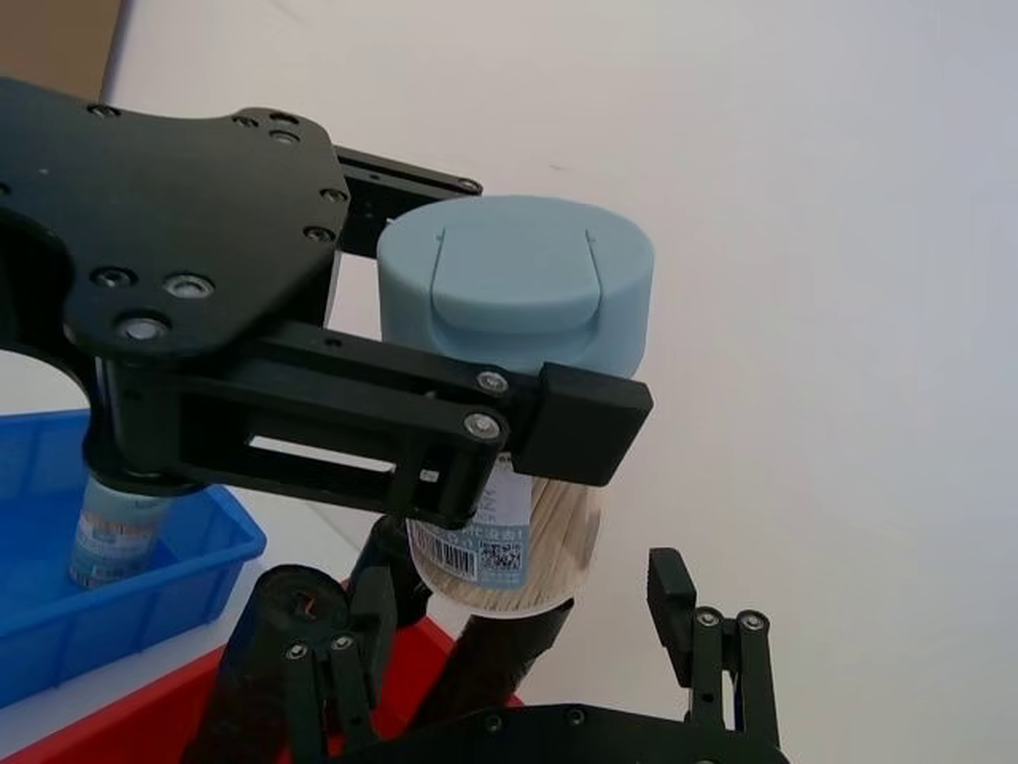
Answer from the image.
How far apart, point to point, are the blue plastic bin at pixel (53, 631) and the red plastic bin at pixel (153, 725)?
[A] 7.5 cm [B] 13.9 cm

A

